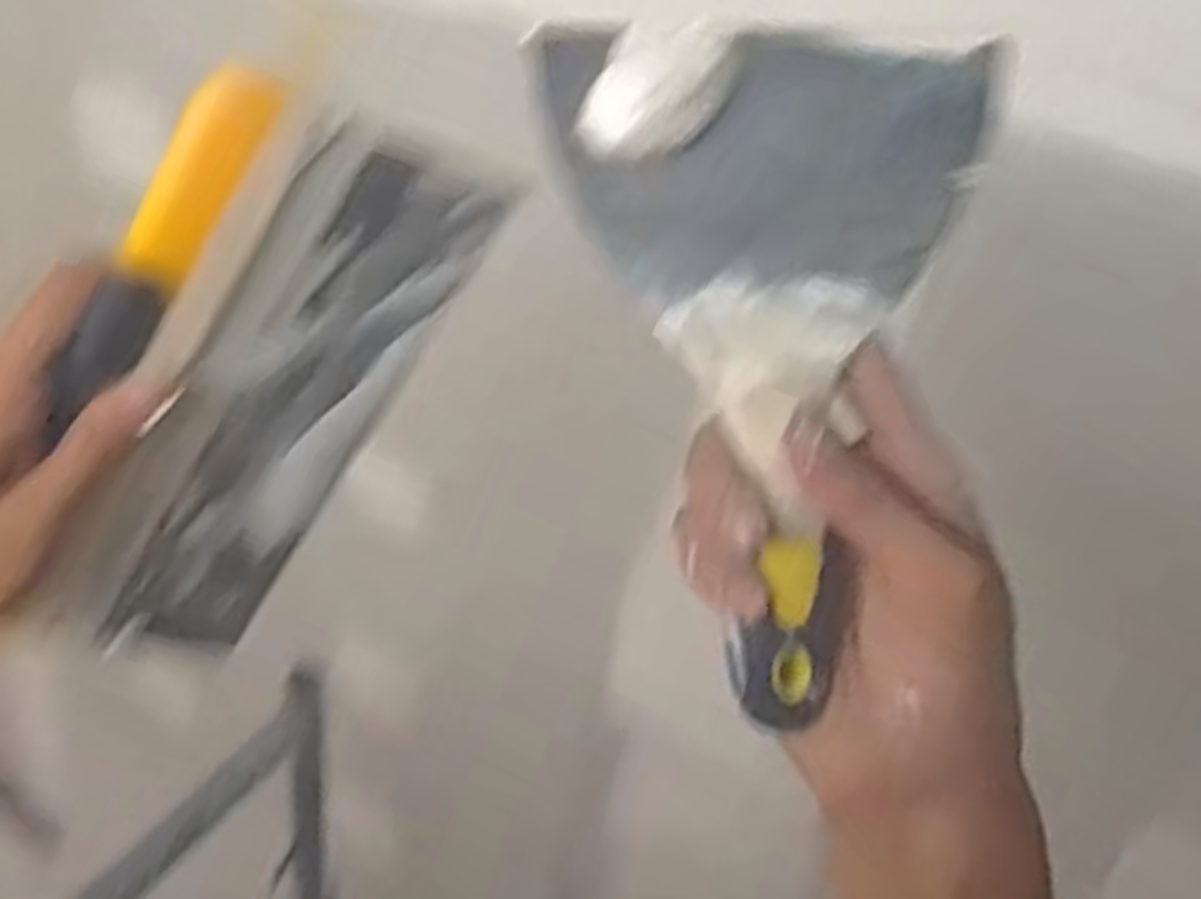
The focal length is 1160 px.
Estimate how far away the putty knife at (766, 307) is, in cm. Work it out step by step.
Edge pixels: (766, 29), (770, 732)
Physical size across the line of sight ≈ 21.1 cm
Apparent size = √((770 - 766)² + (732 - 29)²) = 703 px
Depth = focal length × physical size / apparent size = 1160 × 21.1 / 703 = 34.8 cm
